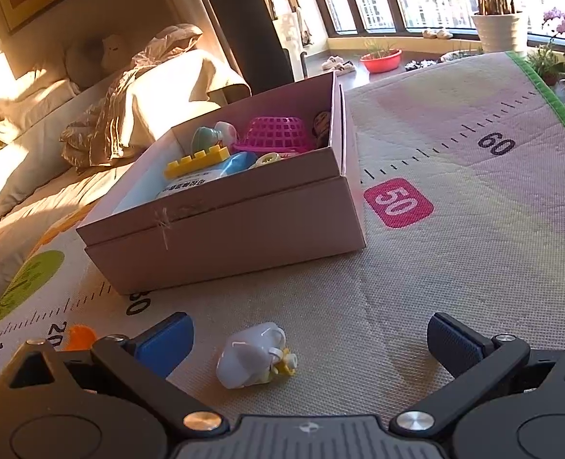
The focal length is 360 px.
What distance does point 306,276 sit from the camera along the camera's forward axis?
0.699ft

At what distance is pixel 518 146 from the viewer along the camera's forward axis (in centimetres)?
22.4

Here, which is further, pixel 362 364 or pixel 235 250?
pixel 235 250

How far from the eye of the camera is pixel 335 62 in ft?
10.273

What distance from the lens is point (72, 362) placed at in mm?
76

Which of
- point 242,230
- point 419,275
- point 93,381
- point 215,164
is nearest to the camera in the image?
point 93,381

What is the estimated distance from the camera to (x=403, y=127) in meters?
0.324

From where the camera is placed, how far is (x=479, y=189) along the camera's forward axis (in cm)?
21.2

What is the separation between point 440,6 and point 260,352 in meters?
3.005

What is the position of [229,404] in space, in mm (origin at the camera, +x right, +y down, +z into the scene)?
(-27, 84, 159)

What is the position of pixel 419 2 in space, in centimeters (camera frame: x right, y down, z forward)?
(108.7, -187.4, 238.0)

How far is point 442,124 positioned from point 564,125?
0.382 feet

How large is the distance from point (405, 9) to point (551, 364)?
3298 mm

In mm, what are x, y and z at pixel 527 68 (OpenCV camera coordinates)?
(259, -174, 291)

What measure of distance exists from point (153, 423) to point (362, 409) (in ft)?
0.342

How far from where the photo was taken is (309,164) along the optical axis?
18.5 centimetres

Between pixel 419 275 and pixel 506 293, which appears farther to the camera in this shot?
pixel 419 275

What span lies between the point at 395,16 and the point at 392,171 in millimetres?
3141

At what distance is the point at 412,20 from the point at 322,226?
3.142 metres

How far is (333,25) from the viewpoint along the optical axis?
11.773ft

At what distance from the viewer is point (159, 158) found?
360mm

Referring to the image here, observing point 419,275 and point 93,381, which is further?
point 419,275

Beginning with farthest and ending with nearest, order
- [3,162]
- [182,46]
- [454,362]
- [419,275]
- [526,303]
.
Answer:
[3,162] → [182,46] → [419,275] → [526,303] → [454,362]
